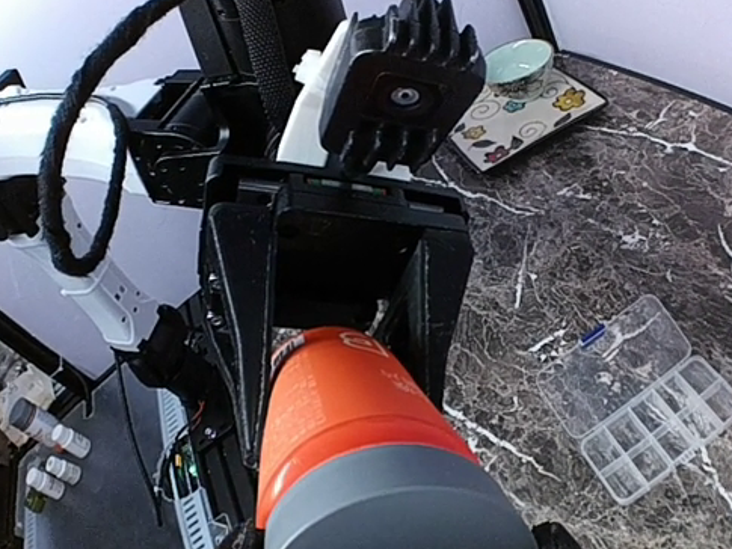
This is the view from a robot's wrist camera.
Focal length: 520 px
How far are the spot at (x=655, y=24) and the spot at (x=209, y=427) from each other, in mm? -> 792 mm
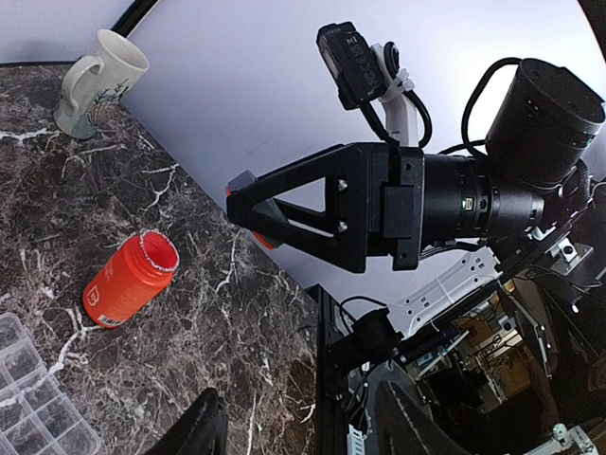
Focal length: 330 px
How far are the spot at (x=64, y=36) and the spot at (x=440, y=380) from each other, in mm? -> 3806 mm
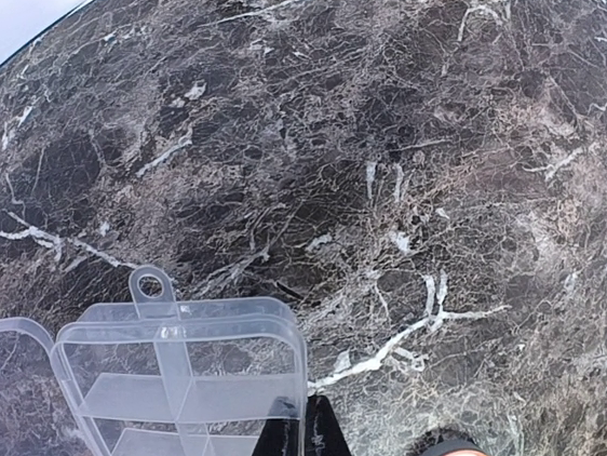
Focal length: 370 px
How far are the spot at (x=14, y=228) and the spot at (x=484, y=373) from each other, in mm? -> 333 mm
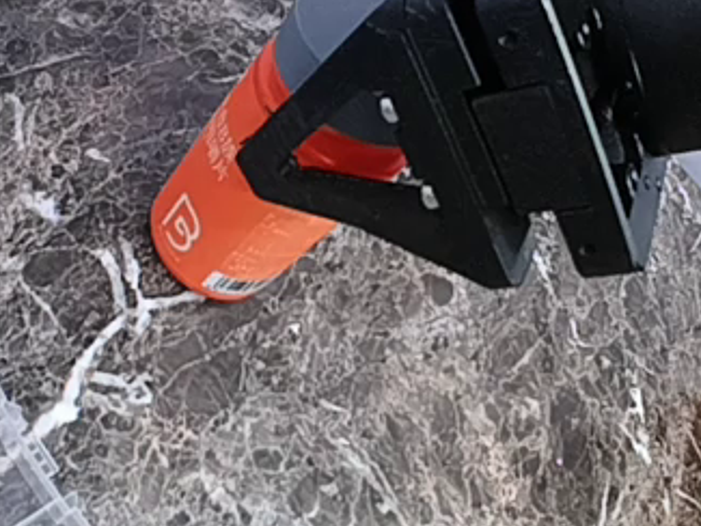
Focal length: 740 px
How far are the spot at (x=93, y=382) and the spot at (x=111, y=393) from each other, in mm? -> 6 mm
